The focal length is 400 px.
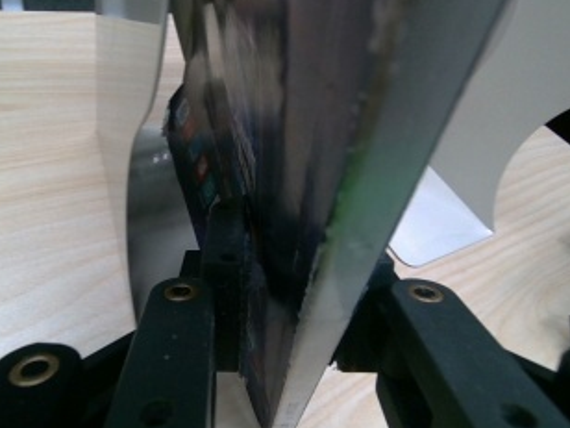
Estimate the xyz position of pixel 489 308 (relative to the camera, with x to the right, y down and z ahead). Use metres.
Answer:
(0.116, 0.054, 0.241)

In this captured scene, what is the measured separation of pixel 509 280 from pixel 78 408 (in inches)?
10.49

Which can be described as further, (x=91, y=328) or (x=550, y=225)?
(x=550, y=225)

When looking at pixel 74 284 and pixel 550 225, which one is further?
pixel 550 225

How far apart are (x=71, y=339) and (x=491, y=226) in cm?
26.0

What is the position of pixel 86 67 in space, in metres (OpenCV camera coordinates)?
(-0.136, -0.100, 0.260)

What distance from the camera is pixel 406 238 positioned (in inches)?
9.97

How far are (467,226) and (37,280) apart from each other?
25.4 centimetres

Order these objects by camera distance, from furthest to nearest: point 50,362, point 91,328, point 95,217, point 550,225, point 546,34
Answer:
point 550,225 > point 546,34 > point 95,217 > point 91,328 > point 50,362

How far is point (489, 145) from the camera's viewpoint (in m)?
0.267

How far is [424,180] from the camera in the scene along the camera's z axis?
29.3 centimetres

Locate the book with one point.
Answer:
(315, 175)

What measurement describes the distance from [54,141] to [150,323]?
19.1cm

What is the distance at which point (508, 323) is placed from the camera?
238 mm

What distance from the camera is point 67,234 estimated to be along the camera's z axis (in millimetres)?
178

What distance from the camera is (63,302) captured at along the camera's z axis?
158mm

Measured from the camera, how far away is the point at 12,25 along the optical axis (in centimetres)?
26.6

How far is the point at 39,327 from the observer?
0.149 meters
